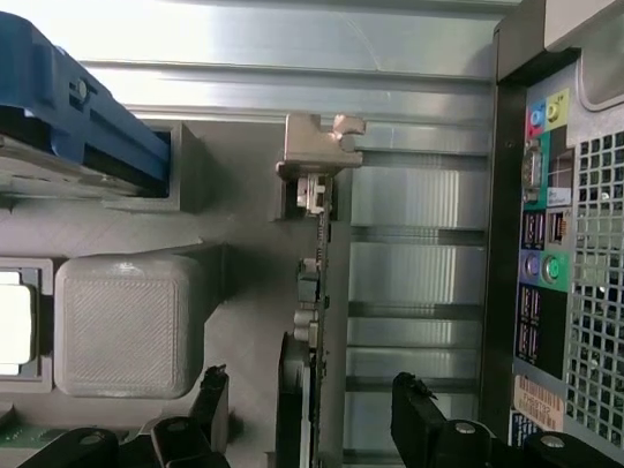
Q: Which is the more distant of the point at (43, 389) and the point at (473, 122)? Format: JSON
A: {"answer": "point at (473, 122)"}
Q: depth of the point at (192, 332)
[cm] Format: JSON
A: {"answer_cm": 9.2}
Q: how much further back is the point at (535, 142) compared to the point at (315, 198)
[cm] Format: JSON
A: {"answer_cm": 6.1}
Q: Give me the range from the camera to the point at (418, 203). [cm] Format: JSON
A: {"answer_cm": 24.1}
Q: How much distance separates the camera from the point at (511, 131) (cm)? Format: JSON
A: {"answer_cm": 22.6}
